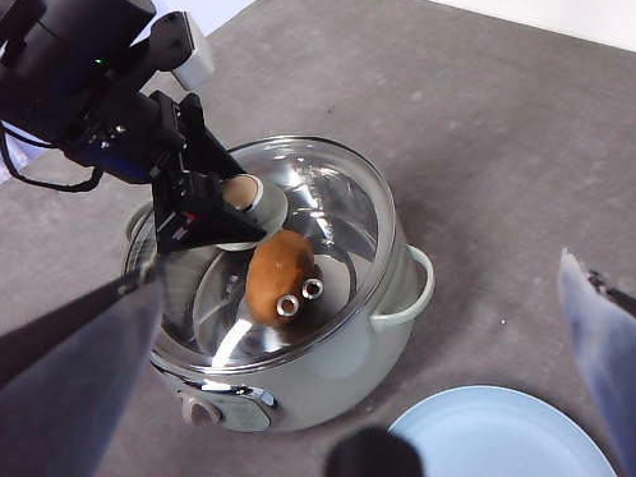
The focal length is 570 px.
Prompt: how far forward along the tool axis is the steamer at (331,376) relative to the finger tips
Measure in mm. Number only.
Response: 243

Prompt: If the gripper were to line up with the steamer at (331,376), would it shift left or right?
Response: left

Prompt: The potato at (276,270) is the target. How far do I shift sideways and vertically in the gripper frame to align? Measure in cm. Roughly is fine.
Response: left by 8, down by 19

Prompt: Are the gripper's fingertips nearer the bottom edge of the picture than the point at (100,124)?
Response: Yes

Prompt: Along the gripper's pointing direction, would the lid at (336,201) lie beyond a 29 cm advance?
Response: Yes

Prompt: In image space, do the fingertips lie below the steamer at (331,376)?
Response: No

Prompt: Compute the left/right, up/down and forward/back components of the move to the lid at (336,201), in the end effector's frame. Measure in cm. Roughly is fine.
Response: left by 3, down by 16, forward by 40

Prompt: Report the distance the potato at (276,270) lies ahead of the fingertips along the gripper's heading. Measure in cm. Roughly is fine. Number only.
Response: 32

